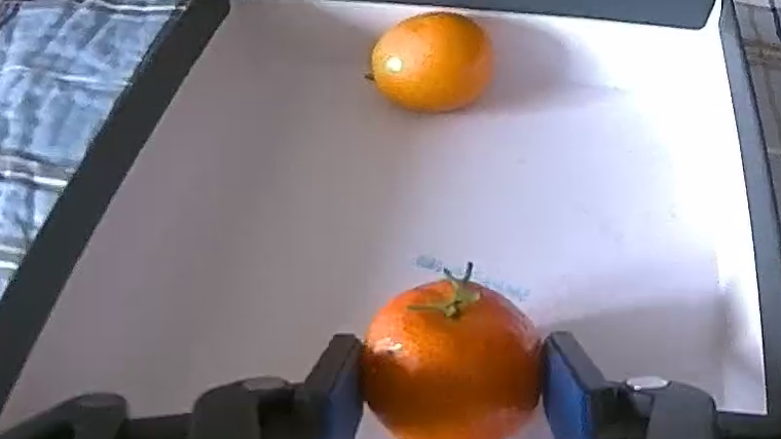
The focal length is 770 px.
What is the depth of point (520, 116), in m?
0.242
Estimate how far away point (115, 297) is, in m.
0.188
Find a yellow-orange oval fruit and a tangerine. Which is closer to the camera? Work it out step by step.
Yellow-orange oval fruit: pixel (433, 64), depth: about 23.0 cm
Tangerine: pixel (449, 361), depth: about 12.9 cm
Depths: 12.9 < 23.0
Answer: tangerine
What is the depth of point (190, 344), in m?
0.190
